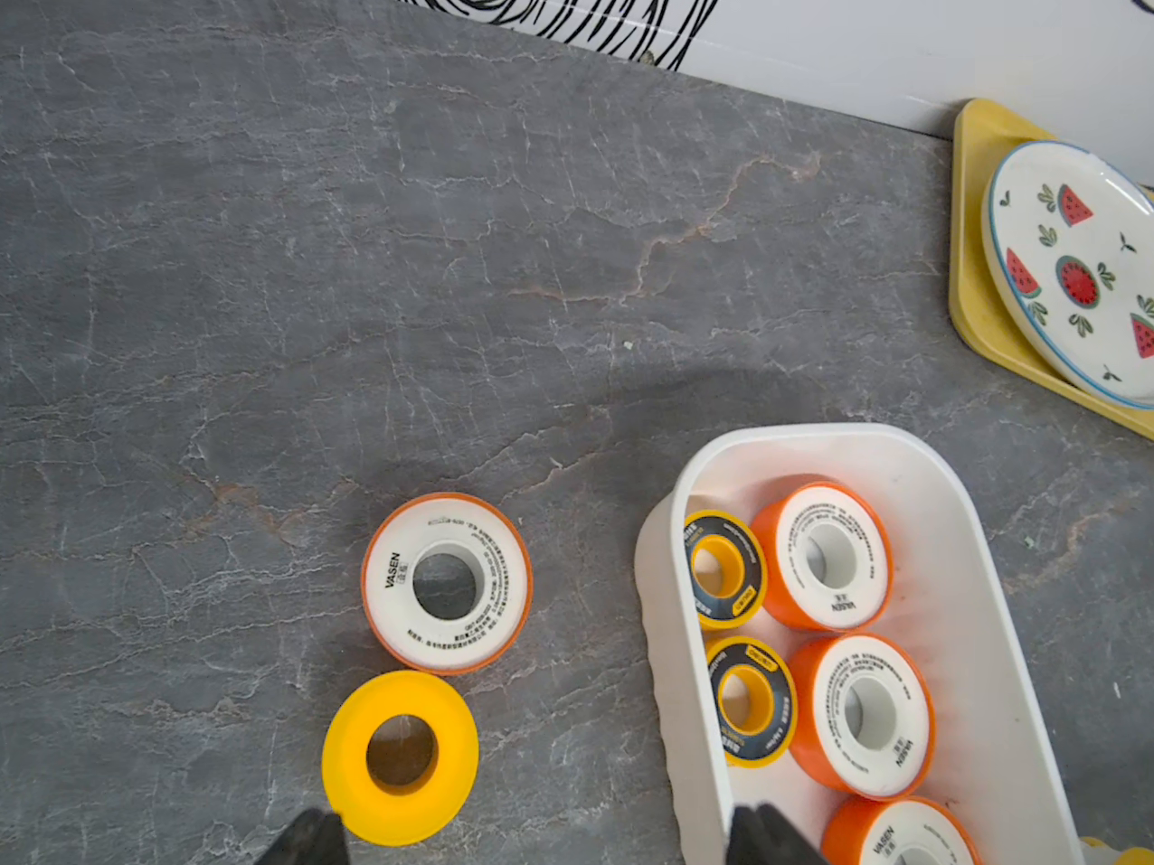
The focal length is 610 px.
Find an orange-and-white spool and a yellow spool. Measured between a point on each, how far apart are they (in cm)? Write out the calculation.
Orange-and-white spool: at (453, 525), depth ≈ 26.1 cm
Yellow spool: at (392, 815), depth ≈ 22.3 cm
Offset across the image ≈ 9.9 cm
Depth offset = 26.1 - 22.3 = 3.8 cm
Distance = sqrt(offset across the image^2 + depth offset^2) = sqrt(9.9^2 + 3.8^2) = 10.6 cm
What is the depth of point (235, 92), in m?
0.312
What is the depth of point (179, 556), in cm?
24.9
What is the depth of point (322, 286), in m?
0.297
